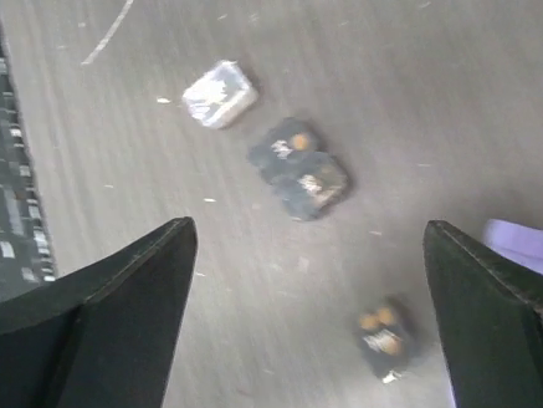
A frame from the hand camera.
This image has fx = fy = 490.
- What's the distance from my viewpoint to the spot at pixel x=474, y=15?
- It's 285 mm away.
- The spot at pixel x=399, y=162 — depth?
- The spot at pixel x=399, y=162 sits about 296 mm away.
- Q: distance between the spot at pixel x=450, y=54 and the spot at pixel x=474, y=15?
- My estimate is 28 mm.
